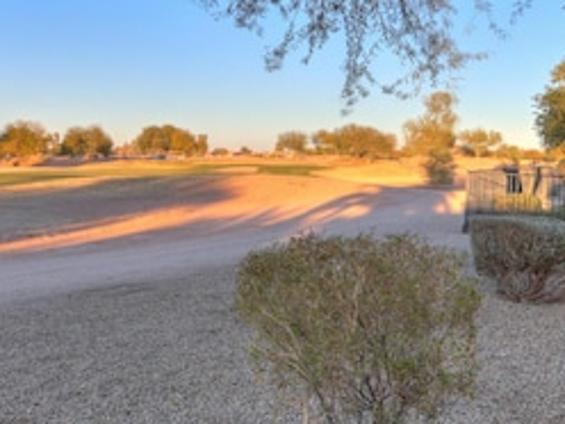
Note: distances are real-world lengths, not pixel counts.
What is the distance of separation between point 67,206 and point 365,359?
92.3 ft

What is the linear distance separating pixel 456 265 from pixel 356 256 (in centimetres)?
54

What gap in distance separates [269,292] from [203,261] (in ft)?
35.2

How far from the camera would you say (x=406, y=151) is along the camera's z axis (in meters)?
64.4

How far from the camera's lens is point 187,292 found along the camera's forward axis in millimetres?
9579

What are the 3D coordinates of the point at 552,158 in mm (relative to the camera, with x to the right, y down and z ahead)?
(13868, -2869, 36713)

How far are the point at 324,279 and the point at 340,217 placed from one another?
22919 millimetres

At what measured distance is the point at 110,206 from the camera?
30630 millimetres

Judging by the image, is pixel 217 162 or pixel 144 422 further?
pixel 217 162

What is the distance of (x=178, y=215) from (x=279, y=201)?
6715 millimetres

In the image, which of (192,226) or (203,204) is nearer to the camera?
(192,226)

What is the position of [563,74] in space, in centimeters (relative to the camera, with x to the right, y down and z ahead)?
(1267, -634, 3197)

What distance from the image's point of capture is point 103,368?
19.2 feet

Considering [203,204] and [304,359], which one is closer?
[304,359]

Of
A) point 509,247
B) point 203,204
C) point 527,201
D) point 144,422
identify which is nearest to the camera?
point 144,422

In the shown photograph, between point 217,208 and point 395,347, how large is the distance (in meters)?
27.2

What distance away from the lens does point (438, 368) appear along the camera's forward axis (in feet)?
10.6

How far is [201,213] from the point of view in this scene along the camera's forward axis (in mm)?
28488

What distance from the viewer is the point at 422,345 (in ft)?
10.7

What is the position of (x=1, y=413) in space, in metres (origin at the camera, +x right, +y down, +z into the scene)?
(-1.94, 1.38, 4.66)

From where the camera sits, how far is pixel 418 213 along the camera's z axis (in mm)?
27071

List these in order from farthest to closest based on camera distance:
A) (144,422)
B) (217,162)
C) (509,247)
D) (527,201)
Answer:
(217,162)
(527,201)
(509,247)
(144,422)

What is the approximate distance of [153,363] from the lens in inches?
235
